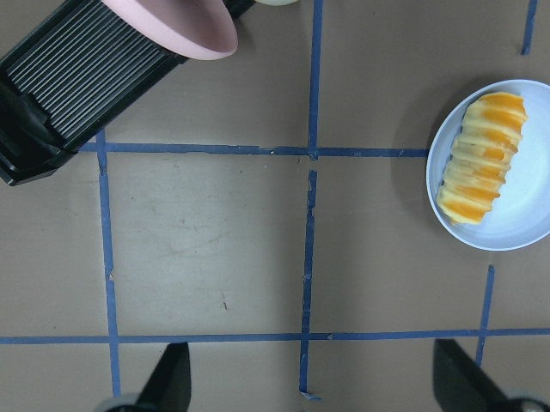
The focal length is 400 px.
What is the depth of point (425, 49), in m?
0.454
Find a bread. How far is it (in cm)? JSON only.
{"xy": [484, 149], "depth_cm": 43.7}
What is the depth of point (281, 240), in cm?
49.0
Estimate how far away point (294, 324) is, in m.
0.515
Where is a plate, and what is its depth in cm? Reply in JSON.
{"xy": [518, 219], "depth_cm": 50.0}
